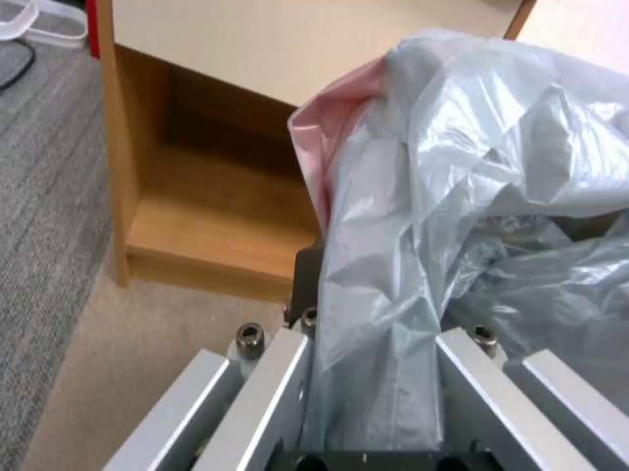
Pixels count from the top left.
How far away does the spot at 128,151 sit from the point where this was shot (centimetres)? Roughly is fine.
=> 38 cm from the camera.
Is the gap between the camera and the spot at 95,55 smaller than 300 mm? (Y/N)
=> N
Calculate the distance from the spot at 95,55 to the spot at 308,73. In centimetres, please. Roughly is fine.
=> Somewhere around 68 cm.
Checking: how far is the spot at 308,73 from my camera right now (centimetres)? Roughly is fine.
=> Roughly 32 cm from the viewpoint.
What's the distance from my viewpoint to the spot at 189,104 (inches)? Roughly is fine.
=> 25 in, roughly.
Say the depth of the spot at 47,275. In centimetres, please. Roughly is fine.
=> It's about 43 cm away.
